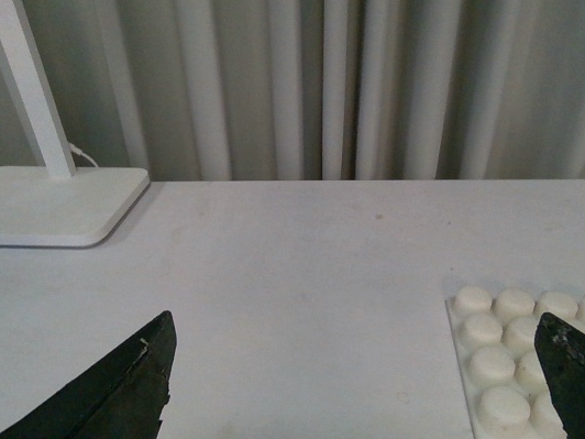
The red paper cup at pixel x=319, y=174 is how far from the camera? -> not in frame
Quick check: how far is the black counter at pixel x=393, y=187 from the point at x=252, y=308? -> no black counter visible
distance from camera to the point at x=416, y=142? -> 0.578 meters
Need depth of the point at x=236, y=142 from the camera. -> 0.629 meters
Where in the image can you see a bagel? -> can't see any bagel
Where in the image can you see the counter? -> x=311, y=264
